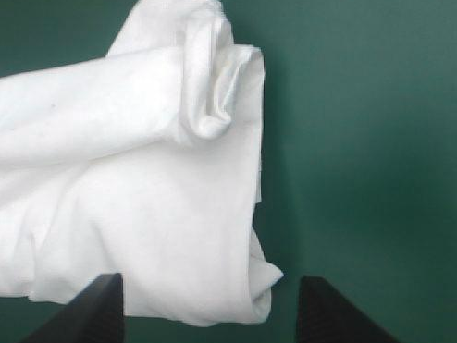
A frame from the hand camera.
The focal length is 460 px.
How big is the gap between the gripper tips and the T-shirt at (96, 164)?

around 137 mm

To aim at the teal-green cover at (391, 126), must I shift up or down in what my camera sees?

up

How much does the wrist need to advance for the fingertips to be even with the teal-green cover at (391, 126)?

around 98 mm

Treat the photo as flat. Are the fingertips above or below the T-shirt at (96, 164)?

below

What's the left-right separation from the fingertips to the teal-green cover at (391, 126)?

right: 82 mm

